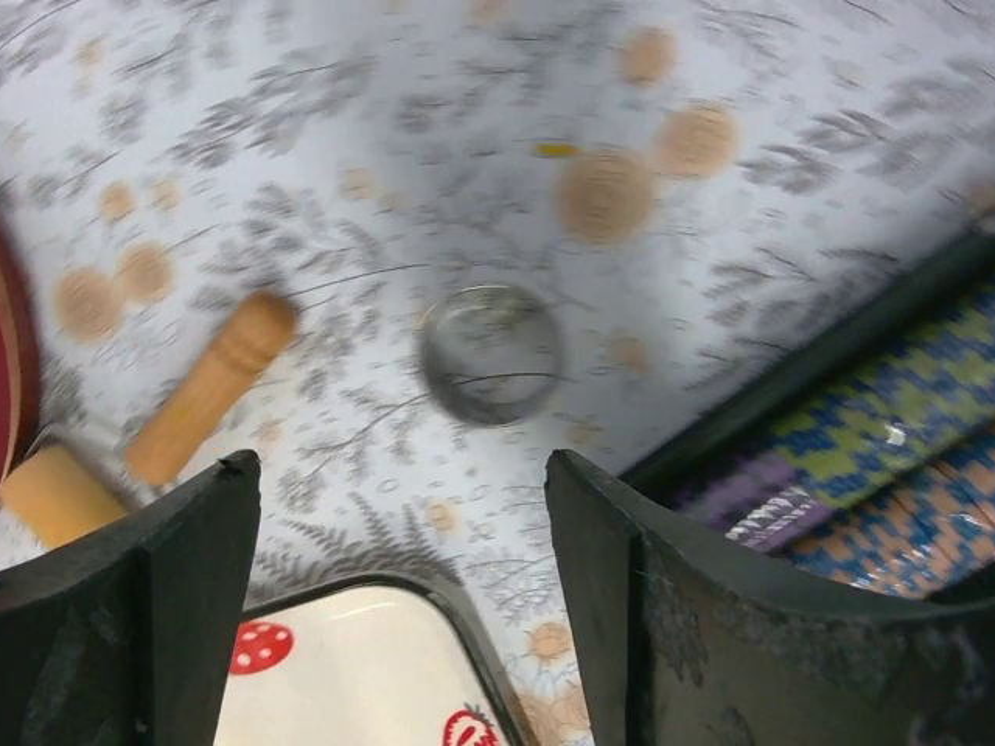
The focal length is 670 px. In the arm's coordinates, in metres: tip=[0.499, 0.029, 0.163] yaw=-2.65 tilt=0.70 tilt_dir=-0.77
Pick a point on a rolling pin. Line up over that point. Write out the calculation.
Rolling pin: pixel (58, 498)
Spot straight below the gripper: (496, 347)
Offset right in the picture ≈ -0.219 m
Offset up in the picture ≈ -0.081 m
Picture right, in the arm's axes = (cos(yaw), sin(yaw)) = (cos(-2.65), sin(-2.65)) = (-0.882, -0.472)
Picture up, in the arm's axes = (-sin(yaw), cos(yaw)) = (0.472, -0.882)
Move = offset right * picture right + offset up * picture up = -0.219 * (-0.882, -0.472) + (-0.081) * (0.472, -0.882) = (0.155, 0.175) m
Target = tip + move = (0.499, 0.029) + (0.155, 0.175) = (0.654, 0.204) m
Distance to move = sqrt(0.155^2 + 0.175^2) = 0.234 m
Lined up already (within 0.02 m)? 0.234 >= 0.02, so no
